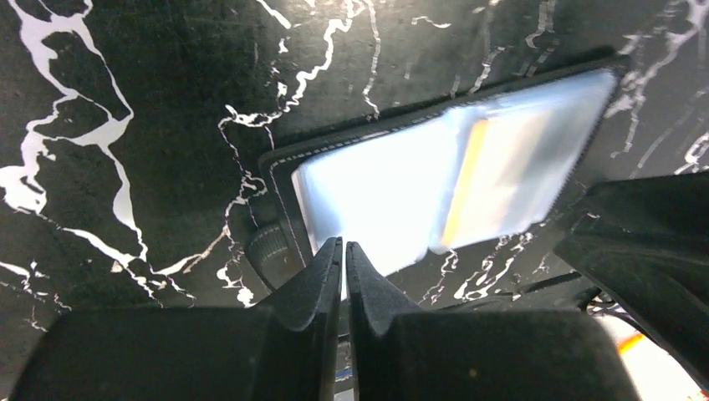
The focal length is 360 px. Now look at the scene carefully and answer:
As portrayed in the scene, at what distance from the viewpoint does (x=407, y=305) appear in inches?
3.25

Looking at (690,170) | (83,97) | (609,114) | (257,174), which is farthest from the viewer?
(690,170)

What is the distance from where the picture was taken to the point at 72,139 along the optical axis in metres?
0.107

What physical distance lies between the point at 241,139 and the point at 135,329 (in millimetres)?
100

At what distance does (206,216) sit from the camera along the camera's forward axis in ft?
0.481

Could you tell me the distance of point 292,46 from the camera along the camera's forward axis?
0.352 feet

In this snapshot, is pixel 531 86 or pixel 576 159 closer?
pixel 531 86

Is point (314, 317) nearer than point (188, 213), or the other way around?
point (314, 317)

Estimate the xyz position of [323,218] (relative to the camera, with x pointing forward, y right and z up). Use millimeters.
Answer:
(157, -10, -6)

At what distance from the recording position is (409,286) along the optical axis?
25.3cm

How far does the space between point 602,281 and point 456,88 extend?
10.2 centimetres

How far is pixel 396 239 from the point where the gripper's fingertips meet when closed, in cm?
4.6

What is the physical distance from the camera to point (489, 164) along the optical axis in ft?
0.543

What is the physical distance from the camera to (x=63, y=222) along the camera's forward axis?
0.128 m

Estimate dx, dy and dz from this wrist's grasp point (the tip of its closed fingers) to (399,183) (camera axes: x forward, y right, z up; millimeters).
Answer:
(8, 25, 27)

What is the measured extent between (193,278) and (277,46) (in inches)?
4.70

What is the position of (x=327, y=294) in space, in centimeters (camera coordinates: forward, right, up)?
(8.9, -0.5, -2.2)

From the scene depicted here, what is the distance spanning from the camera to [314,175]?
140mm

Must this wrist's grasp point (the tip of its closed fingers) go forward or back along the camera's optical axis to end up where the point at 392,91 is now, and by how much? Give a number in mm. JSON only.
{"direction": "back", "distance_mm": 19}

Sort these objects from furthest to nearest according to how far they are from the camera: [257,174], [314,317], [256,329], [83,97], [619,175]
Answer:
1. [619,175]
2. [257,174]
3. [83,97]
4. [314,317]
5. [256,329]

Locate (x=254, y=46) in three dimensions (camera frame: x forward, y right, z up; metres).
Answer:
(0.104, -0.027, 0.046)

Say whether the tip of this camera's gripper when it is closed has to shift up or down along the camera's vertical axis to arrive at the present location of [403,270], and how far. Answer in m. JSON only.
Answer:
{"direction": "down", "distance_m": 0.025}

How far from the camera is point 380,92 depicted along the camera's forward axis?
12.9 cm

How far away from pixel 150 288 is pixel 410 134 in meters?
0.138

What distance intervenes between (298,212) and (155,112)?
0.065 m

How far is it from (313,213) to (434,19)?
8.6 cm
